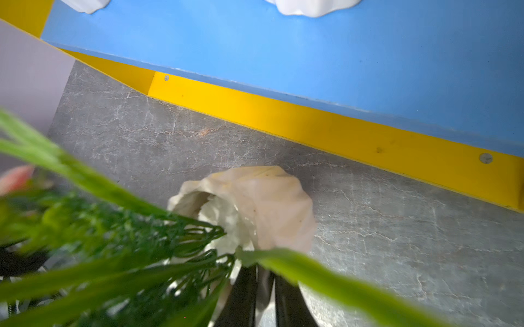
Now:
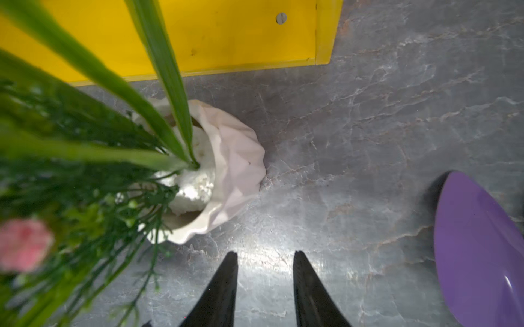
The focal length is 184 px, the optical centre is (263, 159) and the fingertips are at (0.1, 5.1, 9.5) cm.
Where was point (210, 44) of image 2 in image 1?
[398, 150]
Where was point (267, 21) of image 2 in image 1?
[465, 154]
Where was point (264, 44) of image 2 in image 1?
[458, 173]
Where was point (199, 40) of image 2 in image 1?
[387, 143]
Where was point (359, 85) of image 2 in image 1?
out of view
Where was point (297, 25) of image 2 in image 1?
[503, 172]
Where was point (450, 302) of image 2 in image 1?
out of view
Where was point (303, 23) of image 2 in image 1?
[511, 174]
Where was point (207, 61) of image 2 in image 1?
[387, 161]
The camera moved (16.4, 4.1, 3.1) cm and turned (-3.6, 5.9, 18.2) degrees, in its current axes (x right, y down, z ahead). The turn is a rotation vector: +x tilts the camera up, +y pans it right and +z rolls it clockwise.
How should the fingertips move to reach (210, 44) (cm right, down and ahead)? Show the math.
In image 1: (398, 150)
Lens distortion: small
With the camera's turn undone = (398, 150) rotated by (3.6, -5.9, -18.2) degrees = (362, 103)
Parallax in x = 362 - 210 = 152 px
Pixels from centre = 362 - 263 = 99 px
Depth = (focal length * move right - pixels from centre * move ahead) / parallax = (184 * 16.4 - 99 * 3.1) / 152 = (3017.6 - 306.9) / 152 = 2710.7 / 152 = 17.8 cm
Right of the camera ~ -5.2 cm
Down from the camera ~ -10.4 cm
Offset = (right, down, depth) - fingertips = (-5.2, -10.4, 17.8) - (0.1, 5.1, 9.5) = (-5.3, -15.5, 8.3) cm
Would closing now pinch that exact spot? no
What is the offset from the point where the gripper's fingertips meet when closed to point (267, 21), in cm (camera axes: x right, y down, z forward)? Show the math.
In image 1: (465, 154)
Lens distortion: small
With the camera's turn undone = (465, 154) rotated by (3.6, -5.9, -18.2) degrees = (418, 89)
Parallax in x = 418 - 267 = 151 px
Pixels from centre = 418 - 263 = 155 px
Depth = (focal length * move right - pixels from centre * move ahead) / parallax = (184 * 16.4 - 155 * 3.1) / 151 = (3017.6 - 480.5) / 151 = 2537.1 / 151 = 16.8 cm
Right of the camera ~ 0.4 cm
Down from the camera ~ -11.8 cm
Offset = (right, down, depth) - fingertips = (0.4, -11.8, 16.8) - (0.1, 5.1, 9.5) = (0.3, -16.9, 7.3) cm
Would closing now pinch that exact spot? no
